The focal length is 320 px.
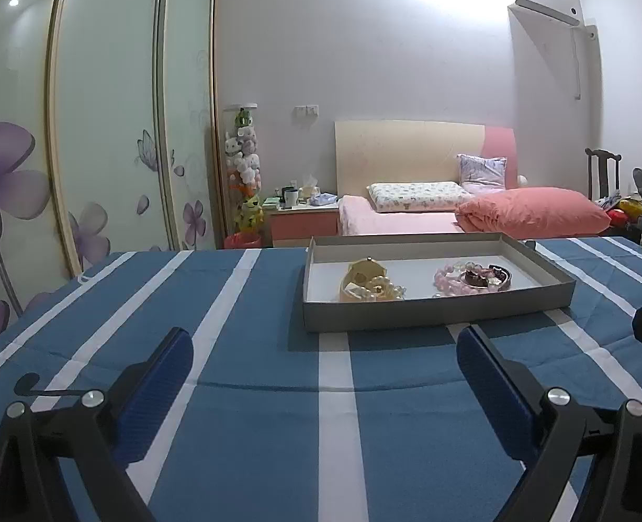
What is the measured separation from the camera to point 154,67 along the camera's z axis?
1.218 metres

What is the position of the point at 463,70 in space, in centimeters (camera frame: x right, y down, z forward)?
(110.5, -146.1, 199.6)

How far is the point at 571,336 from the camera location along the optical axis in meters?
0.256

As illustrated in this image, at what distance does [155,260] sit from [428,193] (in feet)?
5.840

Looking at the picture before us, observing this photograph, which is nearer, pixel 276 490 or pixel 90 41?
pixel 276 490

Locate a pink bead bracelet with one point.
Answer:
(453, 277)

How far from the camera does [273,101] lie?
2.113 metres

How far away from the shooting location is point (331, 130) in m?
2.190

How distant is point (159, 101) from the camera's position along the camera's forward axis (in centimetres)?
129.7

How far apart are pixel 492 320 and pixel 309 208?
5.913ft

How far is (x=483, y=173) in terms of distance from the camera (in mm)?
2088

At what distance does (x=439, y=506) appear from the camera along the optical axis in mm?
136

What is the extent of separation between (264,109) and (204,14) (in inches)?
34.95

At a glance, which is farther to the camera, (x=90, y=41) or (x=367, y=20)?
(x=367, y=20)

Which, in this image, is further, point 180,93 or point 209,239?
point 209,239

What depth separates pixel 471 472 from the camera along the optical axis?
15.3 centimetres

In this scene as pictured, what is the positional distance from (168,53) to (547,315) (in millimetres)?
1872

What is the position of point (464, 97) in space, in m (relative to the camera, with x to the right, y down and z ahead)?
(1.114, -1.247, 2.075)
